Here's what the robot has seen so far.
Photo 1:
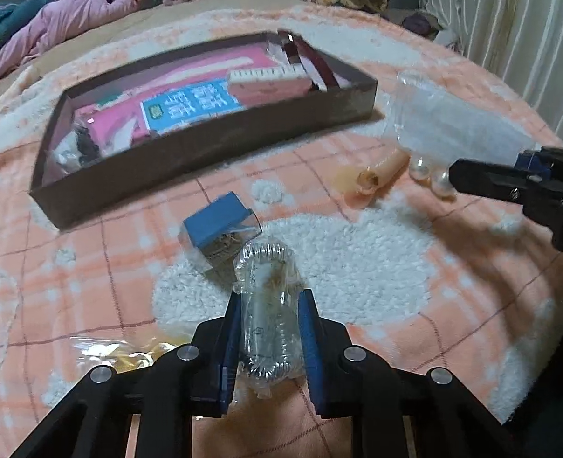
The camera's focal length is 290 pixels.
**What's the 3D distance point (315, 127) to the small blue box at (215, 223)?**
Between point (315, 127) and the small blue box at (215, 223), the distance is 14.7 cm.

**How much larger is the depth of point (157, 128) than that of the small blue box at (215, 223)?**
From the camera, point (157, 128) is more distant than the small blue box at (215, 223) by 11.0 cm.

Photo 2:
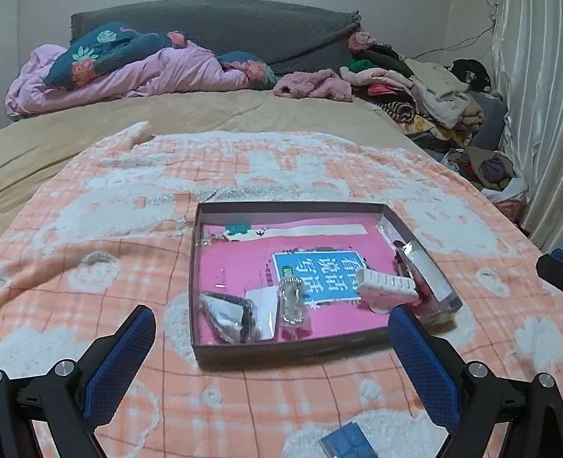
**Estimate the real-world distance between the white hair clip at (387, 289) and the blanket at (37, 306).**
The real-world distance between the white hair clip at (387, 289) and the blanket at (37, 306) is approximately 41.2 cm.

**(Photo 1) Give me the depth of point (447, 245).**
Along the camera's viewing axis, point (447, 245) is 17.4 cm out.

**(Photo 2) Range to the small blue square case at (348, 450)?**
The depth at the small blue square case at (348, 450) is 17.2 cm.

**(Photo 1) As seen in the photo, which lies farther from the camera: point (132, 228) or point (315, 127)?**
When point (132, 228) and point (315, 127) are compared by camera distance, the farther is point (315, 127).

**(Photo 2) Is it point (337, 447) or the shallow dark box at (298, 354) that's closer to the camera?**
Measured from the camera, the closer of point (337, 447) and the shallow dark box at (298, 354) is point (337, 447).

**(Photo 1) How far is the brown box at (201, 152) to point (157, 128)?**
The brown box at (201, 152) and point (157, 128) are 7.8 cm apart.

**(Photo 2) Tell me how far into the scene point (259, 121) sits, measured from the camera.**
Point (259, 121) appears at a camera distance of 90.8 cm.

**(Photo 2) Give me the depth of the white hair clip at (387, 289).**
The camera sees the white hair clip at (387, 289) at a depth of 29.9 cm.

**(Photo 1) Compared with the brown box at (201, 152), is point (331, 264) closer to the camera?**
yes

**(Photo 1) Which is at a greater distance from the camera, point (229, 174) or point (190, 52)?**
Of point (229, 174) and point (190, 52), the one farther from the camera is point (190, 52).

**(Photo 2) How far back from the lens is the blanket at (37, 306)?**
The camera is separated from the blanket at (37, 306) by 24.1 cm.

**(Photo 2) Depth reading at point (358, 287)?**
Point (358, 287) appears at a camera distance of 30.1 cm.

